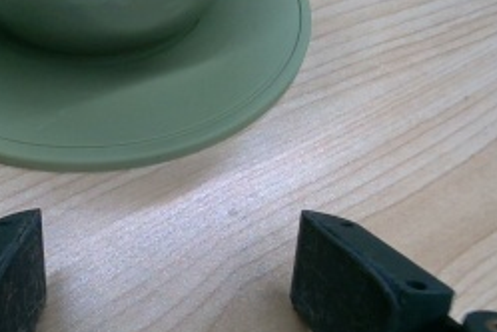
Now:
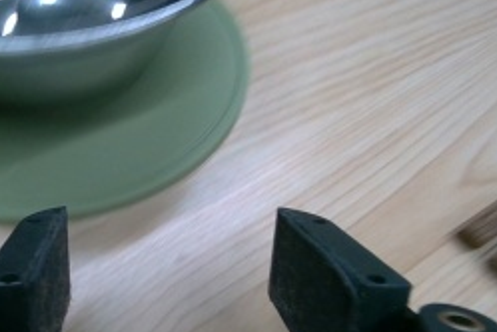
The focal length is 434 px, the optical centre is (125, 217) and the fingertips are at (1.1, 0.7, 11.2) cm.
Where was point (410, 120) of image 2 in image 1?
[487, 85]
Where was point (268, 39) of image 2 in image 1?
out of view
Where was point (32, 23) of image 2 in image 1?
out of view
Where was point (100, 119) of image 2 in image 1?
[153, 67]
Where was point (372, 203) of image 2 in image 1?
[441, 168]
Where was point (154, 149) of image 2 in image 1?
[207, 101]
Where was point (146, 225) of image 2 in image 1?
[197, 177]
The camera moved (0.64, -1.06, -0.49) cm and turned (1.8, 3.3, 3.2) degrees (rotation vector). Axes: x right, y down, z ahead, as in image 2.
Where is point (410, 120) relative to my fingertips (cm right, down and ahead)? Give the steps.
Match in image 1: (487, 85)
Lens distortion: small
Corrected for the turn = (487, 85) rotated by (-1.8, -3.3, -3.2) degrees = (436, 87)
Parallax in y = 87 − 120 = -33 px
Pixels from centre = 87 − 217 = -130 px
Depth = (focal length × move down − pixels from centre × move ahead) / parallax = (434 × (-1.06) − (-130) × (-0.49)) / (-33) = (-460.04 − 63.7) / (-33) = -523.74 / (-33) = 15.9 cm
Right of the camera ≈ 10.6 cm
Down from the camera ≈ -3.6 cm
Offset = (right, down, depth) − fingertips = (10.6, -3.6, 15.9) − (1.1, 0.7, 11.2) = (9.5, -4.3, 4.7) cm
Is that point where the fingertips would close? no
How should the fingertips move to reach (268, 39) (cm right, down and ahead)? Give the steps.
Match in image 1: out of view, so can't triangulate
Estimated depth ≈ 17.8 cm
Right of the camera = (x − centre x) × depth / focal length = (268 − 125) × 17.8 / 434 = 5.9 cm
Down from the camera = (y − centre y) × depth / focal length = (39 − 217) × 17.8 / 434 = -7.3 cm
Offset = (right, down, depth) − fingertips = (5.9, -7.3, 17.8) − (1.1, 0.7, 11.2) = (4.8, -8.0, 6.6) cm
Is that point where the fingertips would close? no
